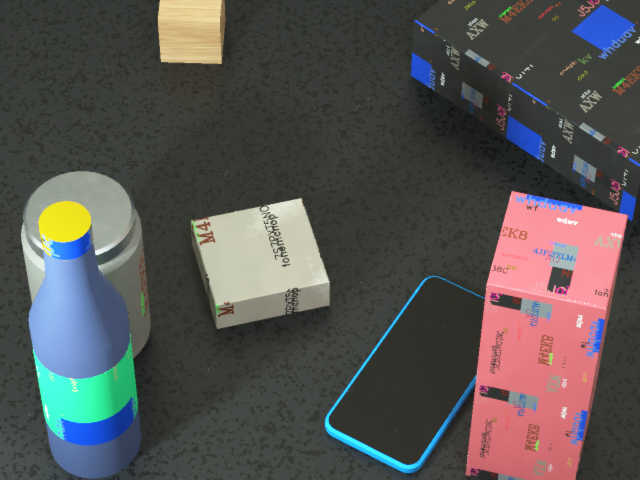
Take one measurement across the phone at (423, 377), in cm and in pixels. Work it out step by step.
Real size: about 7.2 cm
Edge pixels: (376, 346), (463, 403)
Size in pixels = sqrt((463 - 376)^2 + (403 - 346)^2) = 104 px
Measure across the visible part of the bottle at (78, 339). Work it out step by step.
Real size: about 5.8 cm
Edge pixels: (33, 345), (129, 333)
Size in pixels = sqrt((129 - 33)^2 + (345 - 333)^2) = 97 px
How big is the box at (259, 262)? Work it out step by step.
Real size: about 8.2 cm
Edge pixels: (201, 275), (318, 250)
Size in pixels = sqrt((318 - 201)^2 + (275 - 250)^2) = 120 px
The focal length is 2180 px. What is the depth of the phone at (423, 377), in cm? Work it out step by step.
Depth = focal length * real size / size in pixels = 2180 * 7.2 / 104 = 150.9 cm
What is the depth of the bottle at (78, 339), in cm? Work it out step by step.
Depth = focal length * real size / size in pixels = 2180 * 5.8 / 97 = 130.4 cm
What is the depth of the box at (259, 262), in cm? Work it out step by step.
Depth = focal length * real size / size in pixels = 2180 * 8.2 / 120 = 149.0 cm
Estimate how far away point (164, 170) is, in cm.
156.9
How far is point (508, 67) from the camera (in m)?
1.55
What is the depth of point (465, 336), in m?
1.47
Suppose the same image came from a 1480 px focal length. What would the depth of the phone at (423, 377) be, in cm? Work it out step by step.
Depth = focal length * real size / size in pixels = 1480 * 7.2 / 104 = 102.5 cm
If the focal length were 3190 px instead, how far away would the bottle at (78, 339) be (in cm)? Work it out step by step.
Depth = focal length * real size / size in pixels = 3190 * 5.8 / 97 = 190.7 cm
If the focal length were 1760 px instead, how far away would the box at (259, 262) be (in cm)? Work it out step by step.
Depth = focal length * real size / size in pixels = 1760 * 8.2 / 120 = 120.3 cm
